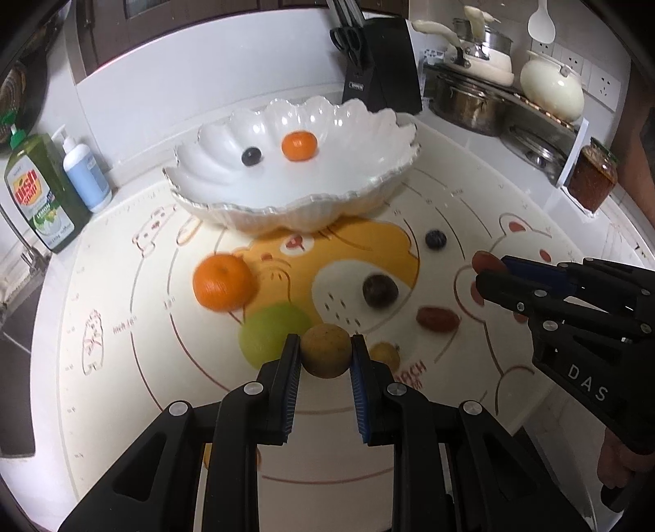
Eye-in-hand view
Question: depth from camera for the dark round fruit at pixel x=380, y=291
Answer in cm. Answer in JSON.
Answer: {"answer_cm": 18}

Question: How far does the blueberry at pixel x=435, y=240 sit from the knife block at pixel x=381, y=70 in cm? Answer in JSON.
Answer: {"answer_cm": 36}

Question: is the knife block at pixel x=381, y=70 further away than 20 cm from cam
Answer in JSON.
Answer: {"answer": true}

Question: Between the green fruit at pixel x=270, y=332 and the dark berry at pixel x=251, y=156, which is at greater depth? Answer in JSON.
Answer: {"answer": "dark berry"}

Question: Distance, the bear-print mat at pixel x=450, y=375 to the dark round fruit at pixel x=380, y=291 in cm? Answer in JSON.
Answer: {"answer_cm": 8}

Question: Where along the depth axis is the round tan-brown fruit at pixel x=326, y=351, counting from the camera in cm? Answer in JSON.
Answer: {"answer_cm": 10}

